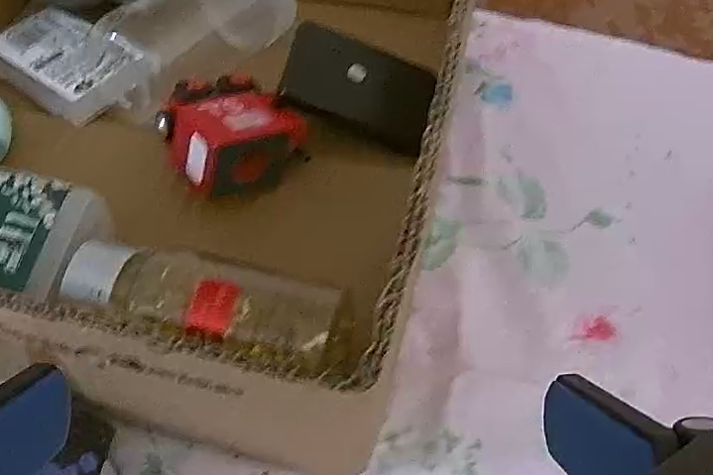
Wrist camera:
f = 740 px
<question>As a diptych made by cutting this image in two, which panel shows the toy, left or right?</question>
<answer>left</answer>
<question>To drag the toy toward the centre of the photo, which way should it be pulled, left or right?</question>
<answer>right</answer>
